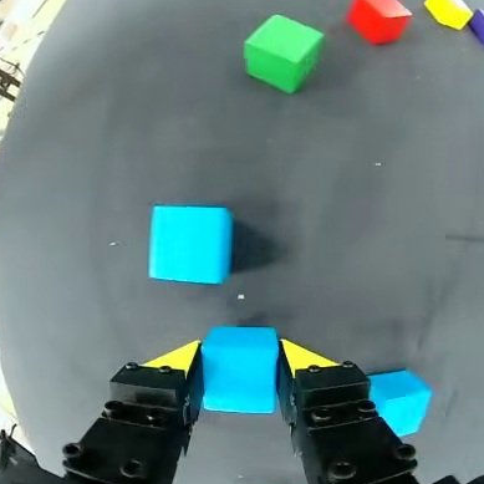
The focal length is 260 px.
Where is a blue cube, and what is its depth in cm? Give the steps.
Position in the image: (189, 235)
Edge pixels: (189, 281), (192, 206)
Span in pixels = √((192 - 189)² + (281 - 206)²) = 75 px
True span ≈ 2.9 cm
Distance from the camera = focal length × true span / span in pixels = 260 × 2.9 / 75 = 10.1 cm
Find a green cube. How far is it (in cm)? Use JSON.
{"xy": [281, 51], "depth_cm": 9.9}
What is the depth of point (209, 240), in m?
0.10
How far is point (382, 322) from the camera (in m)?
0.13
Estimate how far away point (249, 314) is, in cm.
13.0
